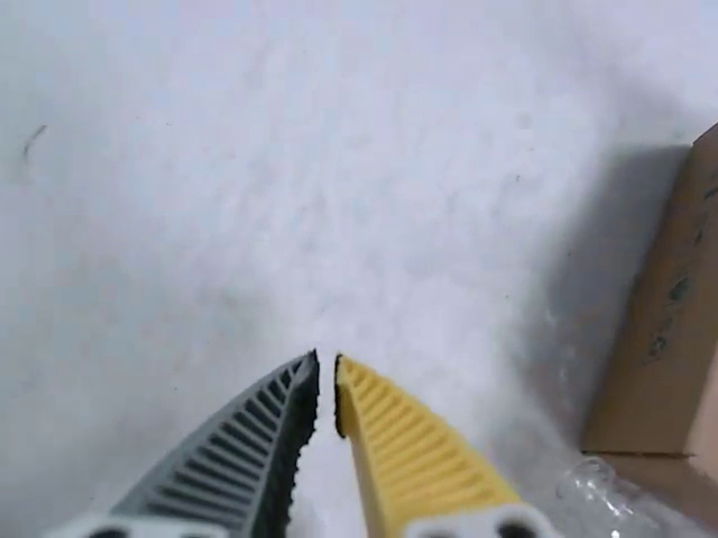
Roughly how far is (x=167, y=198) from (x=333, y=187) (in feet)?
0.197

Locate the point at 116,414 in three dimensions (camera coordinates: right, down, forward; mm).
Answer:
(-80, 47, 163)

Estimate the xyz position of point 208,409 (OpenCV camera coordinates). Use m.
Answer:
(-0.051, 0.046, 0.165)

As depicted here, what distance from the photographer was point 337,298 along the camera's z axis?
179 millimetres

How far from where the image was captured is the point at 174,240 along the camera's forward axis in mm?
180

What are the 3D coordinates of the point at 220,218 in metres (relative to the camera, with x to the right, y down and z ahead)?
(-0.052, -0.018, 0.183)

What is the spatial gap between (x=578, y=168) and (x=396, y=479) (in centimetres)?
15.7

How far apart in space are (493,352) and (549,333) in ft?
0.073

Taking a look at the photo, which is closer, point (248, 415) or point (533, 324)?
point (248, 415)

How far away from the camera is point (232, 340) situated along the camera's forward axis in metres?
0.172

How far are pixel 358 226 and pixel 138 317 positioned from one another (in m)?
0.082

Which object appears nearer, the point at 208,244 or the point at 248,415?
the point at 248,415

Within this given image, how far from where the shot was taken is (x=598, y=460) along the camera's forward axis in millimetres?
173

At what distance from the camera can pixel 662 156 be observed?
20.7 cm

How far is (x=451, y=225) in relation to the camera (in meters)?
0.191

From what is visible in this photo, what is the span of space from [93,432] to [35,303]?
4.8 centimetres

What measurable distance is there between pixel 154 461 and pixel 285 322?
0.194 feet

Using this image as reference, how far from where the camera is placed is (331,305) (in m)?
0.178

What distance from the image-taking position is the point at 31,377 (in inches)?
6.42

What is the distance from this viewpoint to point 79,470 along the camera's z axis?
15.7cm
